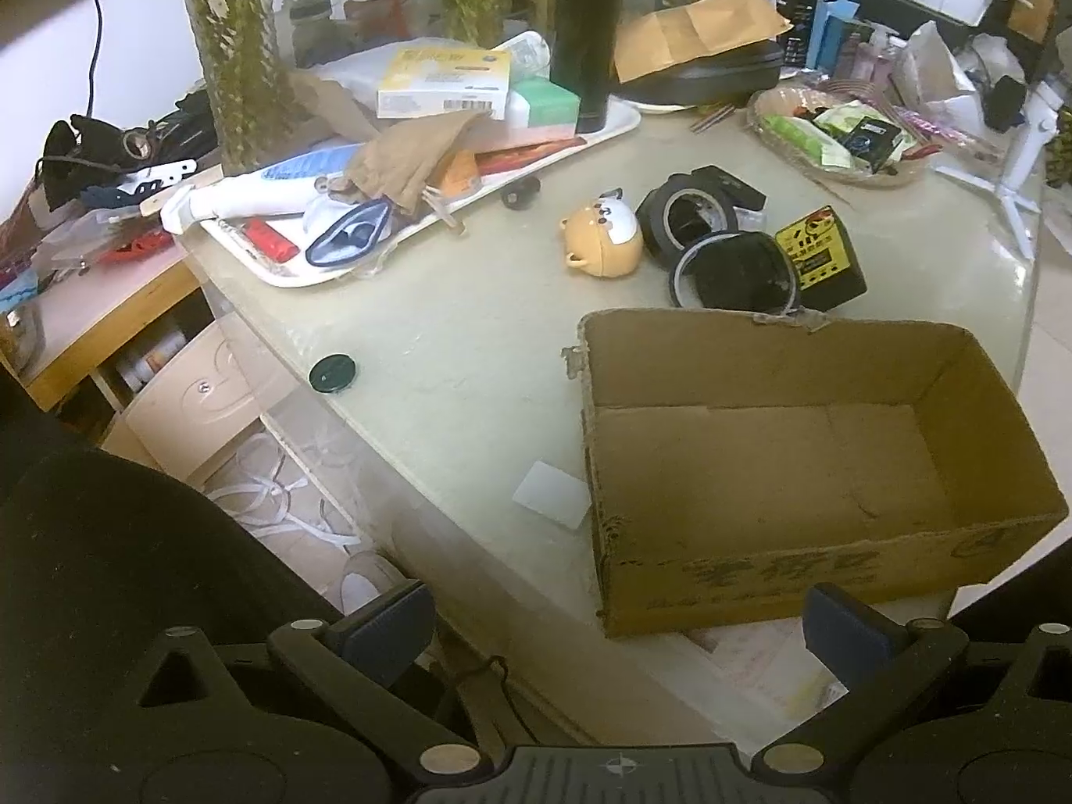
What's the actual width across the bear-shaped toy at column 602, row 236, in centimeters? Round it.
Roughly 6 cm.
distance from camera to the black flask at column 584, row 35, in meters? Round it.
Roughly 0.46 m.
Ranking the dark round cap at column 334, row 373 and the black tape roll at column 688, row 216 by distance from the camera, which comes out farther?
The black tape roll.
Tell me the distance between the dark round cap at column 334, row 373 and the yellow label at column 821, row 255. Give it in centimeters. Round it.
Roughly 34 cm.
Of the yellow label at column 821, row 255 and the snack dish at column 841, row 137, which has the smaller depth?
The yellow label.
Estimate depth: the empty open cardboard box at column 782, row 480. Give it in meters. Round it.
Roughly 0.31 m.
